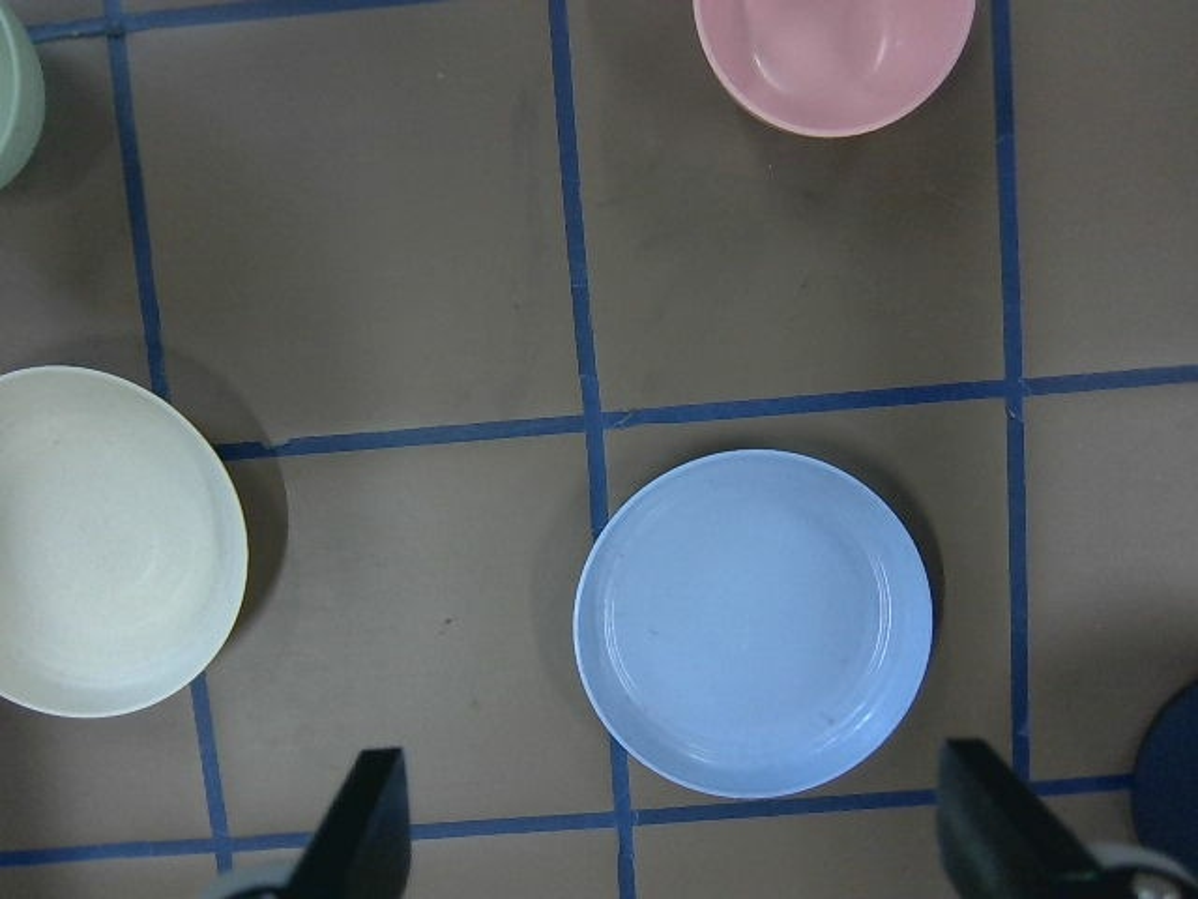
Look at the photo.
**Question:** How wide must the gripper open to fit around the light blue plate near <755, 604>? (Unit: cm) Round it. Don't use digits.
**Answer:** twenty centimetres

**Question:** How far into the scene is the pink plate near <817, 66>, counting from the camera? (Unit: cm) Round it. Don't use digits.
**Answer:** forty-six centimetres

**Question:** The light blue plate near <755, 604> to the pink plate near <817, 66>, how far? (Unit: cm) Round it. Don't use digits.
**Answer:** twenty-nine centimetres

